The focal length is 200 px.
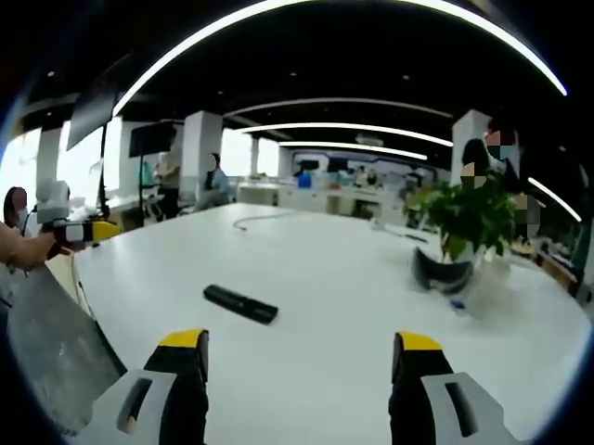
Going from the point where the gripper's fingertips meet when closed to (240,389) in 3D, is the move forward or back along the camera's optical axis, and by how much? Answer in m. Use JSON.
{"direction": "forward", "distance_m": 0.047}

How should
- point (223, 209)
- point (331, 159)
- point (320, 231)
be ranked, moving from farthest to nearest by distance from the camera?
1. point (331, 159)
2. point (223, 209)
3. point (320, 231)

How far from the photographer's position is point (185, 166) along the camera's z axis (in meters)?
3.537

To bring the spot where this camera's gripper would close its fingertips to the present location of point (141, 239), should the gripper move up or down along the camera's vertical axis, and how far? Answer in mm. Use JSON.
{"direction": "up", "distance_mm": 53}

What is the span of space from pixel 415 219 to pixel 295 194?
1.798 metres

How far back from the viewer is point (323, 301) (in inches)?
14.28

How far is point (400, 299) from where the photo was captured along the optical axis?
1.210 feet

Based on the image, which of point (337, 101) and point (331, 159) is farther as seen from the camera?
point (331, 159)

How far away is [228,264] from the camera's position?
0.477 meters

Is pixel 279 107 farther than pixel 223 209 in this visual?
Yes

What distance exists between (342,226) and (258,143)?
5708mm

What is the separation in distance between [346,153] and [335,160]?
1.380 ft

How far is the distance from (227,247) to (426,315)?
563 millimetres

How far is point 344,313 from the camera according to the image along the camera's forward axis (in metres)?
0.329

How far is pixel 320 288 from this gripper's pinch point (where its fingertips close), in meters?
0.285

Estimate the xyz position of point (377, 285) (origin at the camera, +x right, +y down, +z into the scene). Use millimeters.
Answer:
(186, 109, 428)

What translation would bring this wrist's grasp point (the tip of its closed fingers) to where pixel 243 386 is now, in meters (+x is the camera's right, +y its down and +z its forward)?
(-0.076, 0.121, 0.052)

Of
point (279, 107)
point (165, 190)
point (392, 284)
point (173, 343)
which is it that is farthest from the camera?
point (279, 107)

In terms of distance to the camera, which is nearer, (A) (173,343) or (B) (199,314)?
(A) (173,343)

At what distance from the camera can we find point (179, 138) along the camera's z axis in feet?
11.726

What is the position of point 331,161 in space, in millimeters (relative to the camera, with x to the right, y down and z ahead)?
(1014, -2326, 5548)

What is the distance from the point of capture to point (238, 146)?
516.9cm

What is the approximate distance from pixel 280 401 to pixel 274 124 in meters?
5.880

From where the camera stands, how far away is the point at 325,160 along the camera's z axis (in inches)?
215.83

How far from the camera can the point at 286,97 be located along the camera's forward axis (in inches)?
123.42

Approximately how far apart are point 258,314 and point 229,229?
534 mm

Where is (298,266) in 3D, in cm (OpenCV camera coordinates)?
(0.1, 7.1, 49.9)
